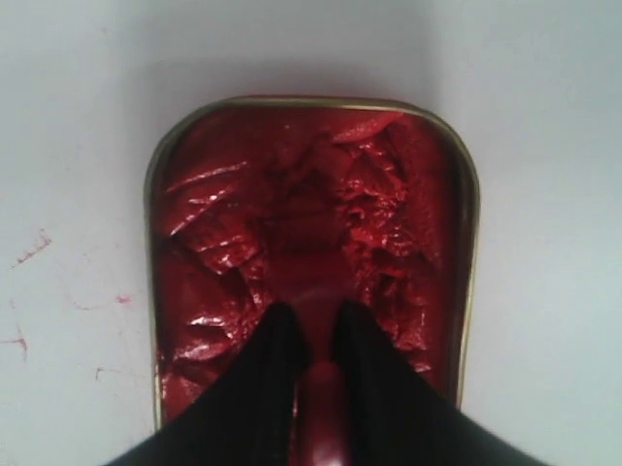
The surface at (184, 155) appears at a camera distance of 12.3 centimetres.
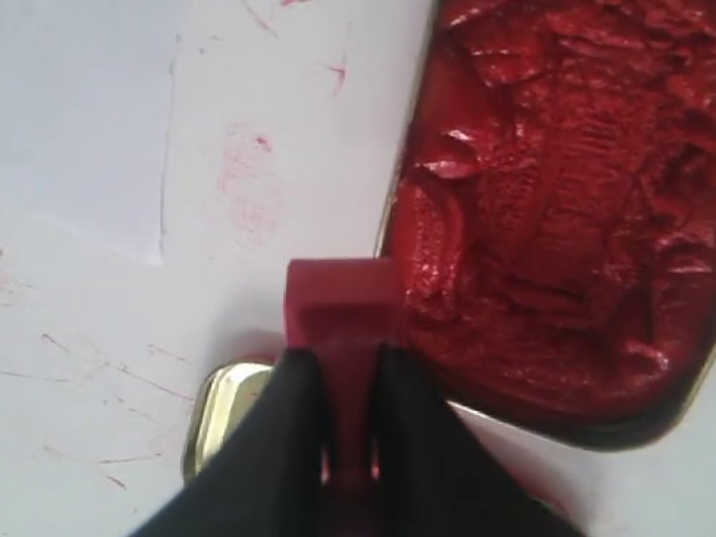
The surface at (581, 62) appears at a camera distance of 16.7 centimetres.
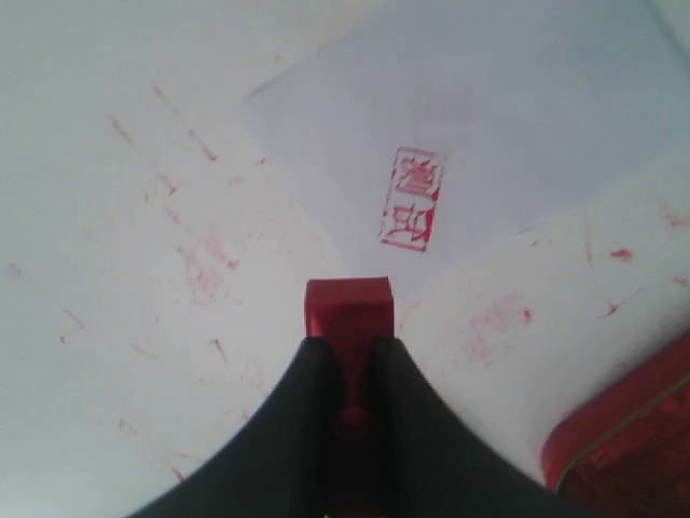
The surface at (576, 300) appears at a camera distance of 21.6 centimetres.
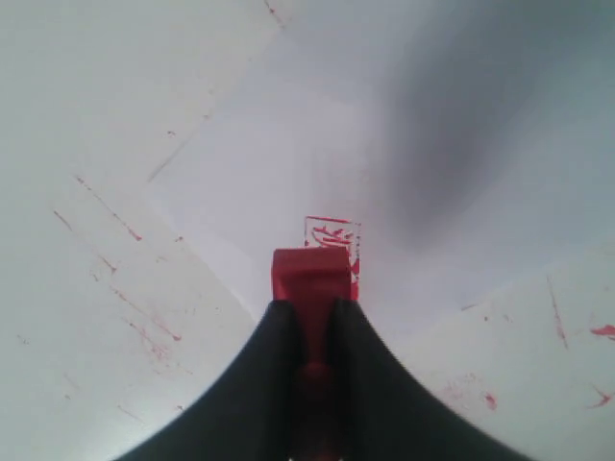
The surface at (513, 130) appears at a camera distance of 13.3 centimetres.
